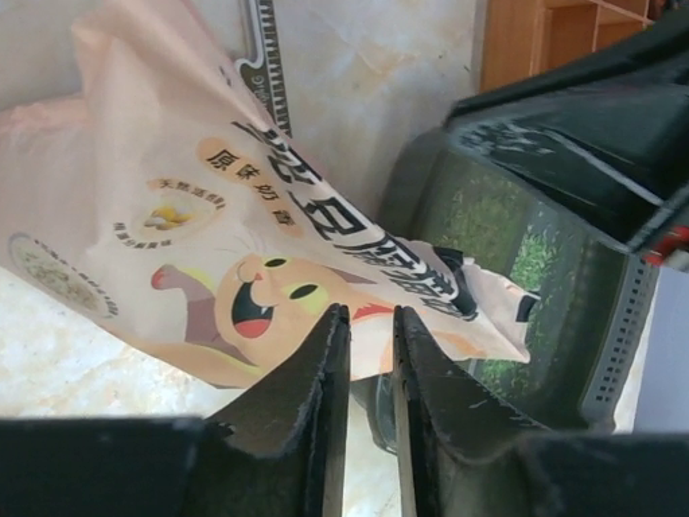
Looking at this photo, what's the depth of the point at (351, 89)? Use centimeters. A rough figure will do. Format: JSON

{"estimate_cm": 40}

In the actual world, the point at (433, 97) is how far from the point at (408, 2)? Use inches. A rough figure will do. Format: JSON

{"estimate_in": 3}

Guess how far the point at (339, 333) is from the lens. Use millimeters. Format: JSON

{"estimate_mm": 122}

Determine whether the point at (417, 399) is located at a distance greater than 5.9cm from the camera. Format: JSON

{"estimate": true}

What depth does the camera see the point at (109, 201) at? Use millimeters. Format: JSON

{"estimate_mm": 195}

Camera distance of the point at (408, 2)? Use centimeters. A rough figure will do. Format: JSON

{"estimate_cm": 41}

